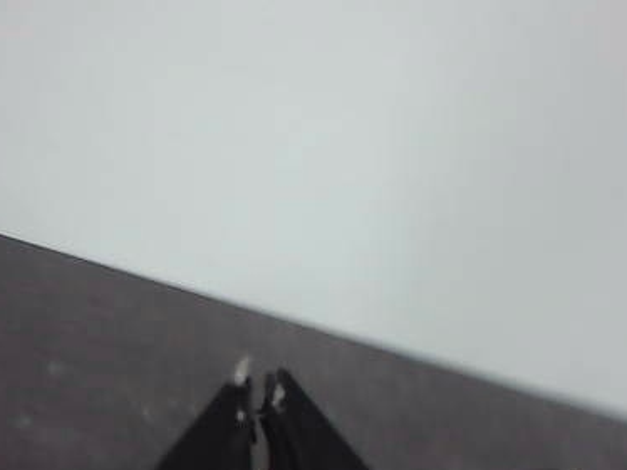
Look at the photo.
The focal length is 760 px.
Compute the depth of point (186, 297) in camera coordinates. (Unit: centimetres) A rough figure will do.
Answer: Roughly 81 cm from the viewpoint.
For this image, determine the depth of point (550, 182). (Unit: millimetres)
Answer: Somewhere near 878 mm.
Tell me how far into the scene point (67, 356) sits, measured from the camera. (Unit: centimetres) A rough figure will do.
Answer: About 63 cm from the camera.
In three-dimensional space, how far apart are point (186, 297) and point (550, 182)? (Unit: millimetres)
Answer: Roughly 427 mm.
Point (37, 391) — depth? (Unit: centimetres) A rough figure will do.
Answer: 57 cm or so.
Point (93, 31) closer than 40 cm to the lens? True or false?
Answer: false
